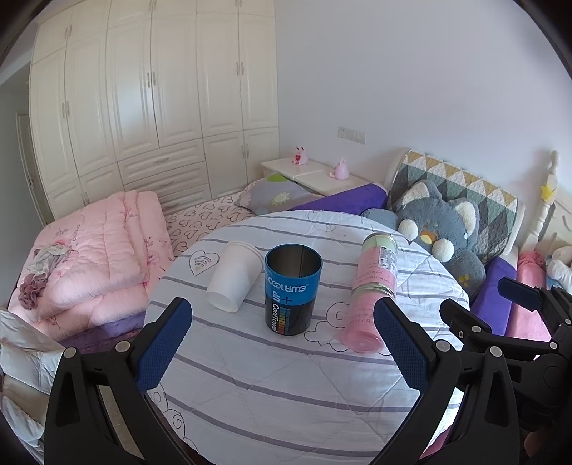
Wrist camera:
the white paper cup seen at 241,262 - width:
2 in
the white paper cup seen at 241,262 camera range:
12 in
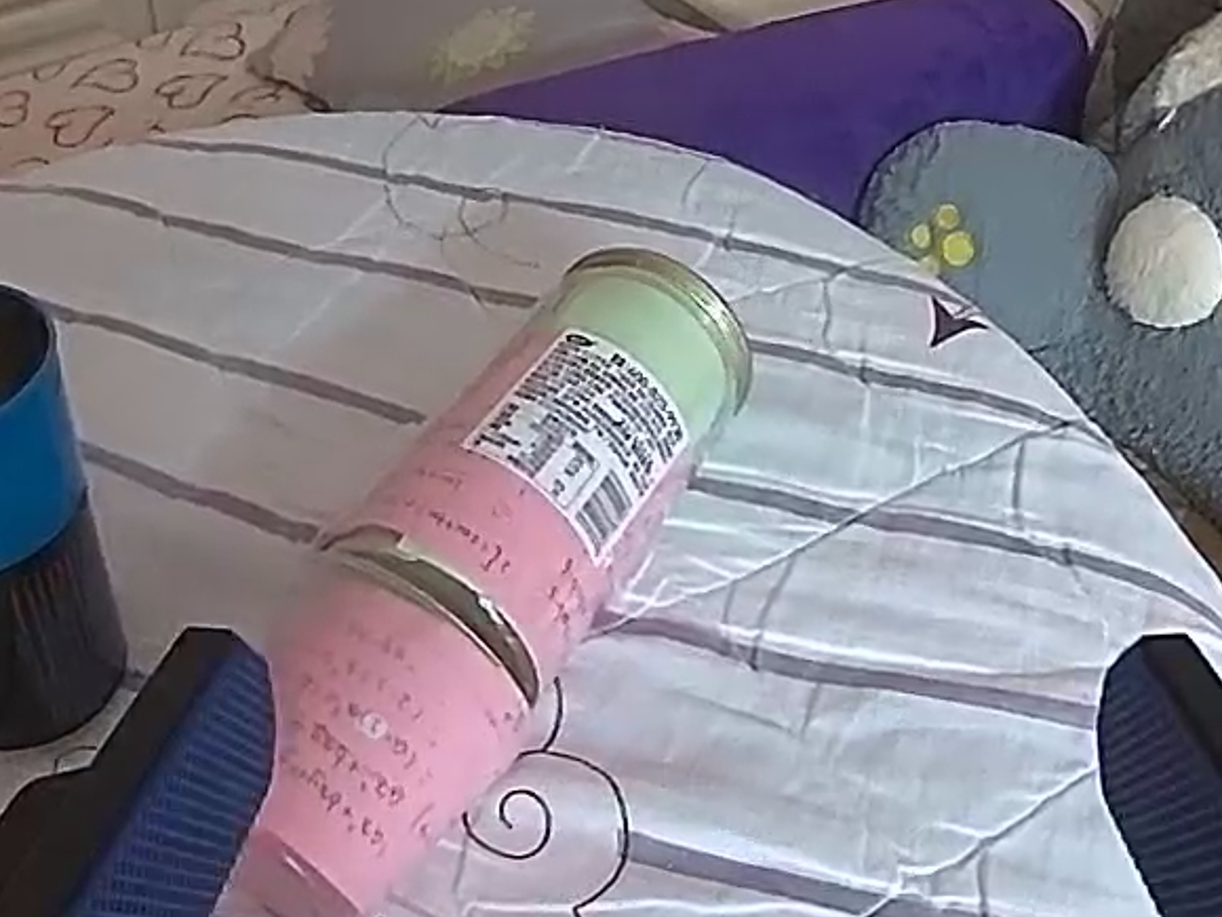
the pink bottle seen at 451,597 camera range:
11 in
